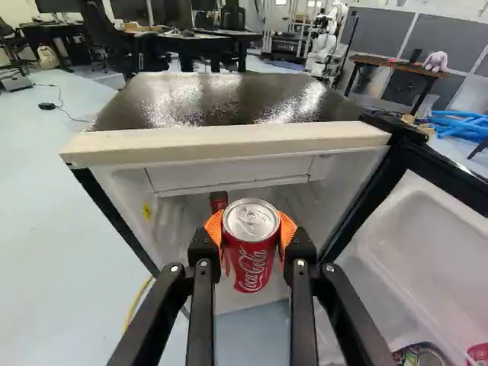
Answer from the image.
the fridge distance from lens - 26.4 centimetres
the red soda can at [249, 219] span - 9.4 centimetres
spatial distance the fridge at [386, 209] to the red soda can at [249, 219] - 22.7 centimetres
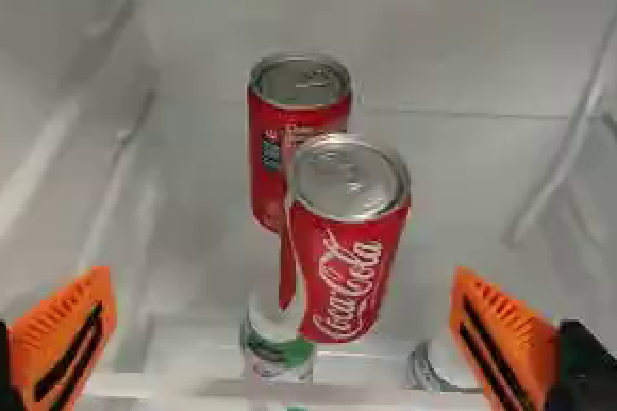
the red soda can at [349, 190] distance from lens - 21.6 centimetres
